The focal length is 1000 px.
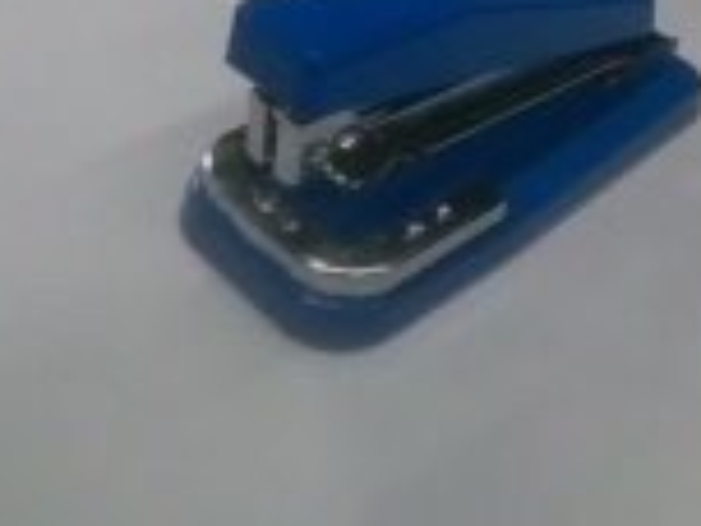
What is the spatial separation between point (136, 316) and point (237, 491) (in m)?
0.045

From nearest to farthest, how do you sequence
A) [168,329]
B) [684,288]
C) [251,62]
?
[251,62], [168,329], [684,288]

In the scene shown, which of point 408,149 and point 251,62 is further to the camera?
point 408,149

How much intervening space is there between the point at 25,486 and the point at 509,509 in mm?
84

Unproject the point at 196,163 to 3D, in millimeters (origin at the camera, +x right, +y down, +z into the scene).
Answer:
(-37, -23, 234)

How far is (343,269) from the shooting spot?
192 mm

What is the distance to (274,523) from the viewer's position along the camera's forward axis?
17.0cm

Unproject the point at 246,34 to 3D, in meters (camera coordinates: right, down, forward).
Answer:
(-0.019, -0.040, 0.175)

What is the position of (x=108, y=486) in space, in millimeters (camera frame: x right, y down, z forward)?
(-42, 39, 172)

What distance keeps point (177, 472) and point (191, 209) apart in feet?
0.200

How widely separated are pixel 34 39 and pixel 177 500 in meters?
0.149

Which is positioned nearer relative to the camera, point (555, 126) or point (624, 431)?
point (624, 431)

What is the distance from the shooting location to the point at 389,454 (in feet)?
0.598

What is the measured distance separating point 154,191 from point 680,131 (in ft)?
0.436

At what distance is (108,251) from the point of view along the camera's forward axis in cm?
21.1

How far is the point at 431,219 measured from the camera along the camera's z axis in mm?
203

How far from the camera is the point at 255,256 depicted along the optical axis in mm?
201

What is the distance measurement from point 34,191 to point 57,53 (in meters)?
0.056

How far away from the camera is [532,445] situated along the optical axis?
187 mm

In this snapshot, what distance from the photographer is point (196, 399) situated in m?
0.186

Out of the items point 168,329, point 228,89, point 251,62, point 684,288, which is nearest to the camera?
point 251,62

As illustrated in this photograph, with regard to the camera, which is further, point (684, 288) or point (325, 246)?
point (684, 288)

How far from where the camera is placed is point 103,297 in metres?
0.202
